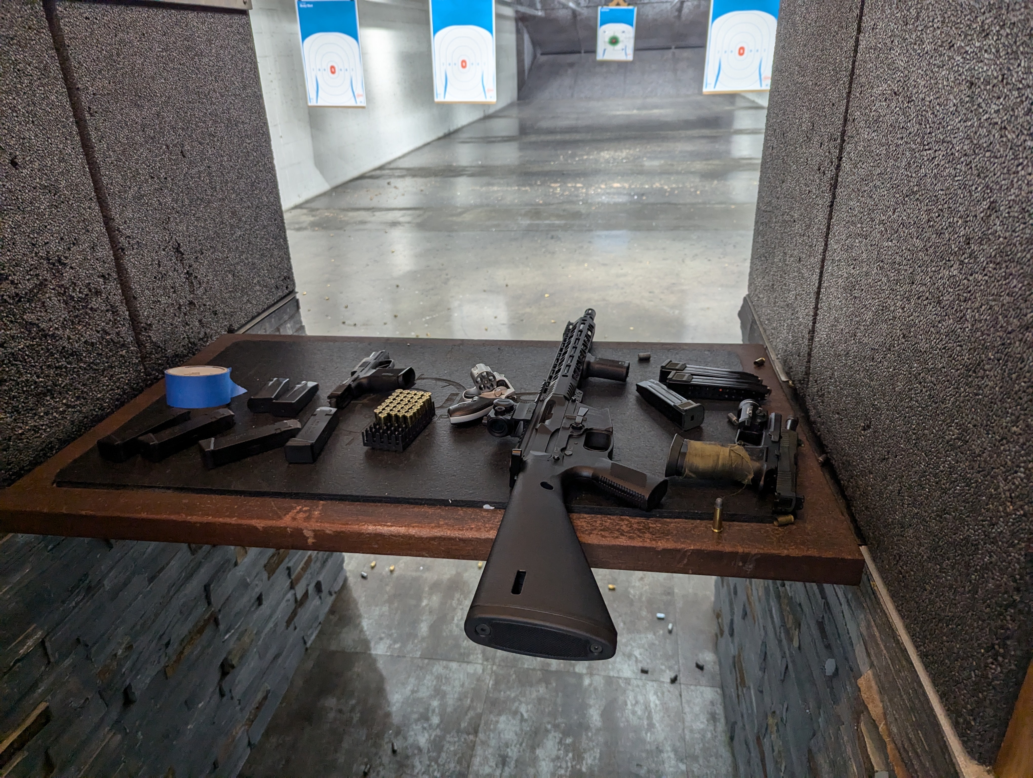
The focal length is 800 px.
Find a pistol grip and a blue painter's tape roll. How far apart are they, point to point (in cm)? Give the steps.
Pistol grip: at (629, 484), depth ≈ 95.0 cm
Blue painter's tape roll: at (199, 386), depth ≈ 119.3 cm
Gap across the image ≈ 61.6 cm
Depth gap = 119.3 - 95.0 = 24.3 cm
Straight-line distance = √(gap across the image² + depth gap²) = √(61.6² + 24.3²) = 66.2 cm
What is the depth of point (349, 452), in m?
1.10
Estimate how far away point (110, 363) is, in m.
1.21
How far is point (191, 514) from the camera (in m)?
0.98
